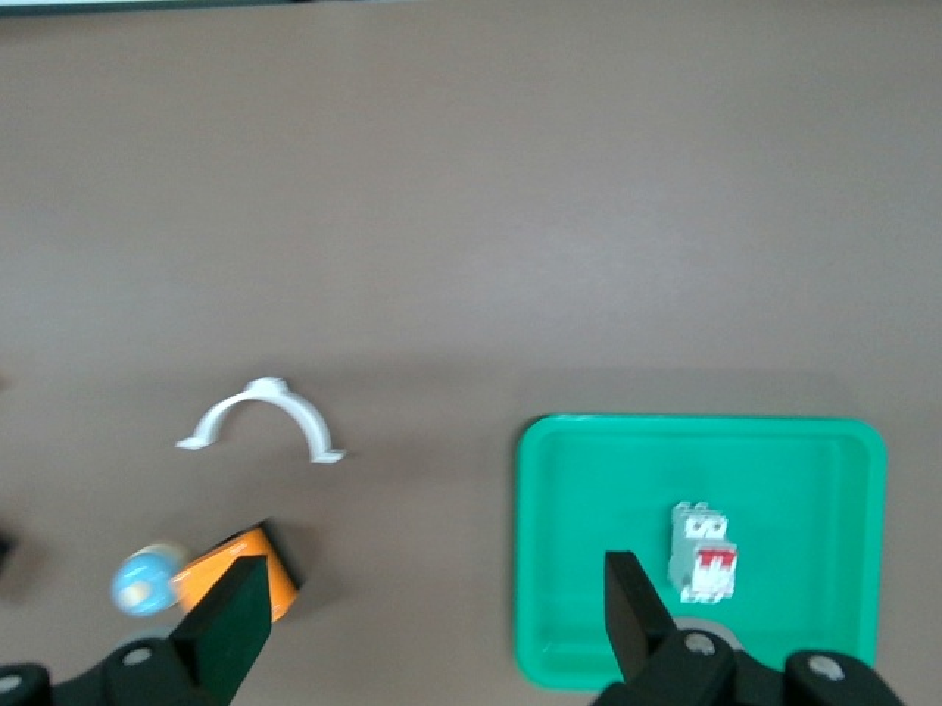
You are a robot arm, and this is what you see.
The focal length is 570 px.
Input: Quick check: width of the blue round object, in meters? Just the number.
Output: 0.053
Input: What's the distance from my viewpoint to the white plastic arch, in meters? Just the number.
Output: 0.542
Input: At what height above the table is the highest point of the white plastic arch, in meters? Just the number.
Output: 0.018
